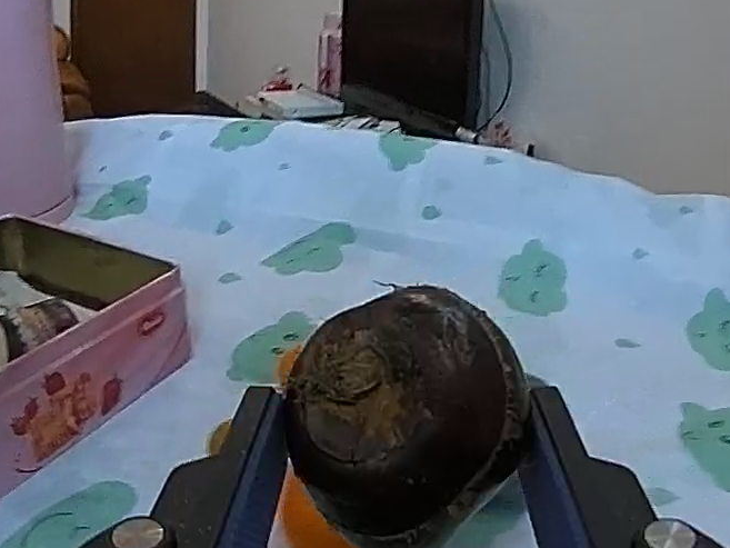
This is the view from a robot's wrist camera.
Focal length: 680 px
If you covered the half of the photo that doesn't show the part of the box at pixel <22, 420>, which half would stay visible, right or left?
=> Left.
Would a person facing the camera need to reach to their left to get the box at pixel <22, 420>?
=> No.
